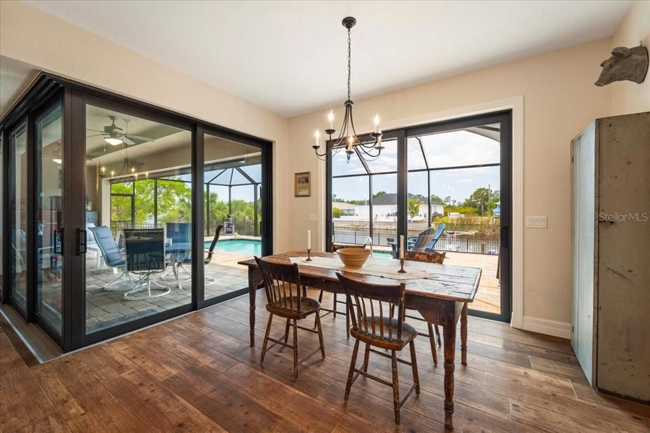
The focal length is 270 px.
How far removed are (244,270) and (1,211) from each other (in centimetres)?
327

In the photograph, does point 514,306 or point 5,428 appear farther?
point 514,306

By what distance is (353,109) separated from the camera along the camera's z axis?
3959 mm

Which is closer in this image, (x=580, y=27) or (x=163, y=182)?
(x=580, y=27)

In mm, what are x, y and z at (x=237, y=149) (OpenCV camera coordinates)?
(-1301, -998, 4062)

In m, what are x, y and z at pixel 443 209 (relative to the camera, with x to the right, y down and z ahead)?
(1.59, -0.10, 3.67)

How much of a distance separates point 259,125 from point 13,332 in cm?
366

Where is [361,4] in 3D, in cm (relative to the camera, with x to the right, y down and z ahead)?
(28, -164, 211)

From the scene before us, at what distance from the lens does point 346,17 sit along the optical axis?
2.22m

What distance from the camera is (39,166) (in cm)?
291

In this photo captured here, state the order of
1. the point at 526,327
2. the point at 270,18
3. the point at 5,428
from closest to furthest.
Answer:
the point at 5,428, the point at 270,18, the point at 526,327

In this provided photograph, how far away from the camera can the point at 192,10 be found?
2164 mm

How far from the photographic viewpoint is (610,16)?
2223 mm

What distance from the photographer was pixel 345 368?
218cm

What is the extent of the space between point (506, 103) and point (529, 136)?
43 cm

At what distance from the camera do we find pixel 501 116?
3.06 meters

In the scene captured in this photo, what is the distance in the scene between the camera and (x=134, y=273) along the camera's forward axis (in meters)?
3.02

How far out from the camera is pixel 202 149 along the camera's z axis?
348 cm

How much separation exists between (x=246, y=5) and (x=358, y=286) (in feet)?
7.44

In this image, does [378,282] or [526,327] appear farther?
[526,327]

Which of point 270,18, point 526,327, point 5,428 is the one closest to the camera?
point 5,428

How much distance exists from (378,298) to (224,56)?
2808 mm

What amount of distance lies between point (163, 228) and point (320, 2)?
280 centimetres
